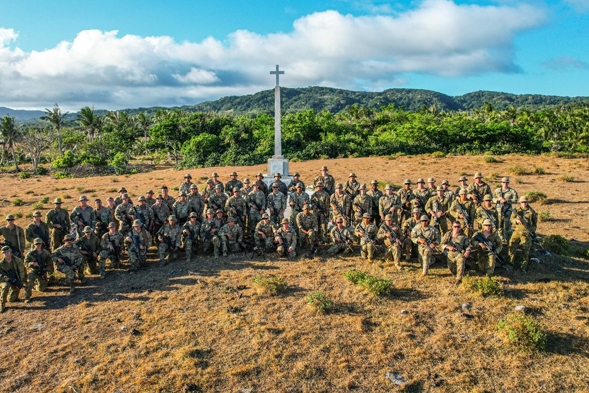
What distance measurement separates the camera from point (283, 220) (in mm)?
10247

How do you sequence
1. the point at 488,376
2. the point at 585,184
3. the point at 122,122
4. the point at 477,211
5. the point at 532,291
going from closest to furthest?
the point at 488,376
the point at 532,291
the point at 477,211
the point at 585,184
the point at 122,122

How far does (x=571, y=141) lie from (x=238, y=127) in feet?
106

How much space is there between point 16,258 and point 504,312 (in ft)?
31.2

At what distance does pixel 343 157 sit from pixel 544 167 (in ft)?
47.4

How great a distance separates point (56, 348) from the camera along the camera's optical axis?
20.9ft

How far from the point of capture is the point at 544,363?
6.09 m

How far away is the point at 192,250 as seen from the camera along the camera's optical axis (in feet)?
34.9

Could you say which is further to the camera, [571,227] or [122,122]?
[122,122]

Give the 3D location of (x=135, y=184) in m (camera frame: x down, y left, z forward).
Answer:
(-0.72, 9.61, 23.54)

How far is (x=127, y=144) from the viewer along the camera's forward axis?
4793cm

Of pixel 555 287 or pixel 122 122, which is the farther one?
pixel 122 122

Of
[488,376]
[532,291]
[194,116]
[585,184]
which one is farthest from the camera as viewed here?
[194,116]

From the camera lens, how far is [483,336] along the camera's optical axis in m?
6.77

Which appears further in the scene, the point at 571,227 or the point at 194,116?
the point at 194,116

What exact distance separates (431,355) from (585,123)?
164 feet

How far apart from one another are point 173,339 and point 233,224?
428 cm

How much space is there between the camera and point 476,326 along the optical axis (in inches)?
276

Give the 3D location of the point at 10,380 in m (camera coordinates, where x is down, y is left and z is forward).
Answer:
(2.64, 4.09, 5.61)

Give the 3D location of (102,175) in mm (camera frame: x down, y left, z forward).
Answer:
(-1772, 16362, 33002)

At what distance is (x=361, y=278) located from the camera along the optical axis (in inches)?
339

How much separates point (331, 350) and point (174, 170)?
2635cm

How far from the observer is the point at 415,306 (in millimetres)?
7716
